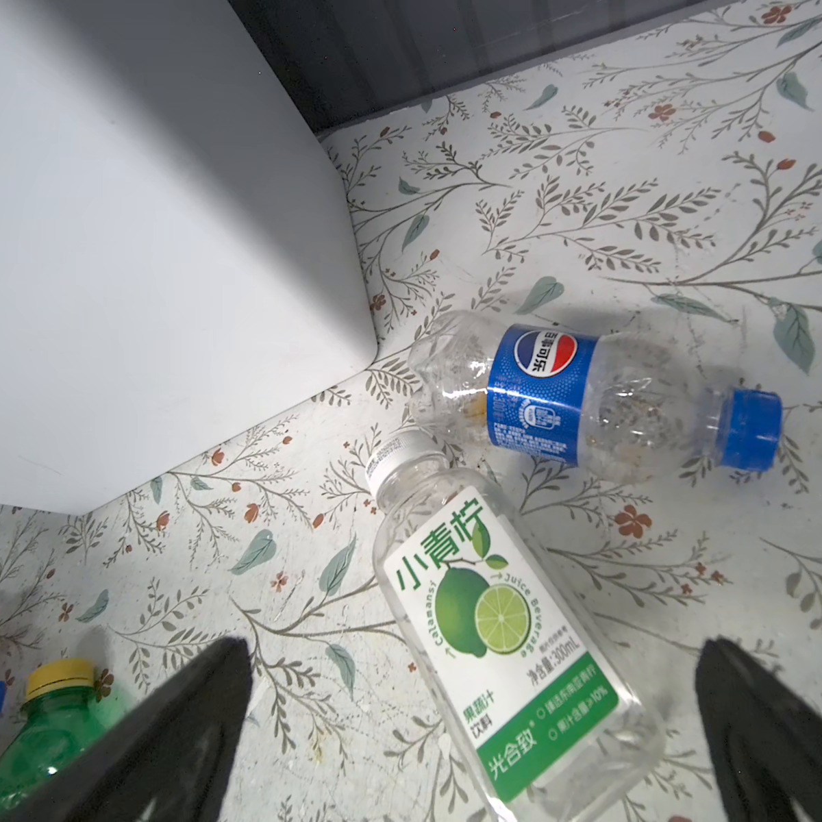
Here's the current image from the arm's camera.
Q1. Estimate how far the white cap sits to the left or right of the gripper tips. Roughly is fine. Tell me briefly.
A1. 29 millimetres to the left, approximately.

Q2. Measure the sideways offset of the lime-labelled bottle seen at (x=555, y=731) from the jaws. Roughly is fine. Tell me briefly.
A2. Should be 29 millimetres to the right.

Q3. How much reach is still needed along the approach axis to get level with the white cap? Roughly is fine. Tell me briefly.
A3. Close to 131 millimetres.

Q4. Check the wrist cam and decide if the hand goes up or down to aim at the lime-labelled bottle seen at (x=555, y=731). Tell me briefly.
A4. Needs to go down.

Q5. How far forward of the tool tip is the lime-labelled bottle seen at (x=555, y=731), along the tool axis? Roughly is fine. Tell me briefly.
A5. Approx. 30 millimetres.

